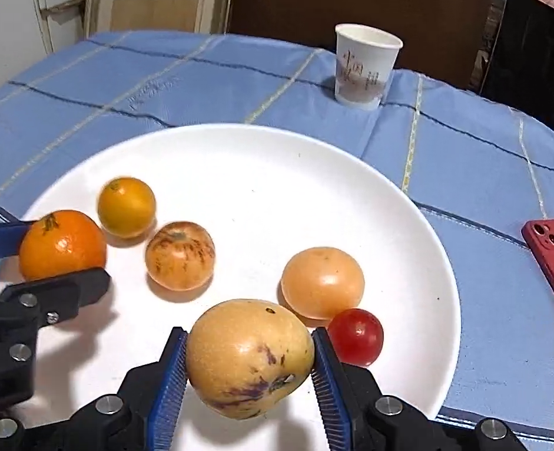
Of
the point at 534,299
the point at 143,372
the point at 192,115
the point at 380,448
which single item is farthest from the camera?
the point at 192,115

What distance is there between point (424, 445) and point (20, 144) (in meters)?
0.399

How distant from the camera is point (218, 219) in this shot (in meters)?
0.240

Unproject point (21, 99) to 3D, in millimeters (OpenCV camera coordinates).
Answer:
(-319, -166, 357)

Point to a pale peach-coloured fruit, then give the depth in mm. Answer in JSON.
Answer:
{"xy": [323, 283], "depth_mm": 179}

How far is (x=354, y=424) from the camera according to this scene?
0.072m

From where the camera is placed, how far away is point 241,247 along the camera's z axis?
22.5cm

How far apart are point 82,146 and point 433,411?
1.105 ft

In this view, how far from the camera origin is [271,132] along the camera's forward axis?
267mm

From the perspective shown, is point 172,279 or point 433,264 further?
point 433,264

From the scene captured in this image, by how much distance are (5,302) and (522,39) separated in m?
1.230

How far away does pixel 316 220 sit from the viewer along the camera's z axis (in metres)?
0.246

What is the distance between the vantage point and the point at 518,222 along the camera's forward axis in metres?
0.283

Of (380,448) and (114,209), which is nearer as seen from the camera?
(380,448)

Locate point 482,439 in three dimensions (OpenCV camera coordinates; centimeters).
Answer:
(4.8, 4.7, 6.2)

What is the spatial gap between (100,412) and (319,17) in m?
1.225

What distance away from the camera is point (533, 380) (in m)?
0.178

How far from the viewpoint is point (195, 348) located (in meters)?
0.107
